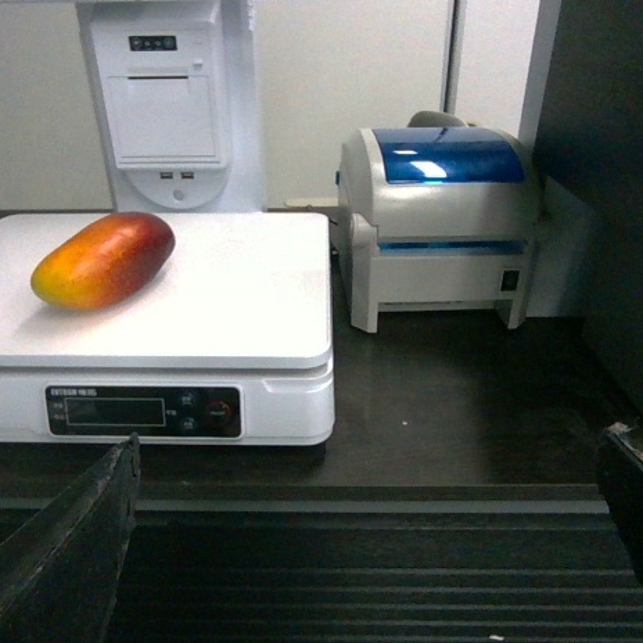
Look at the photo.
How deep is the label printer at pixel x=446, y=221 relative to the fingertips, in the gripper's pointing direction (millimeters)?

406

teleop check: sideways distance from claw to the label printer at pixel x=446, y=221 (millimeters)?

right by 105

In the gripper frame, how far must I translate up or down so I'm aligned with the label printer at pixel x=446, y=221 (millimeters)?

down by 97

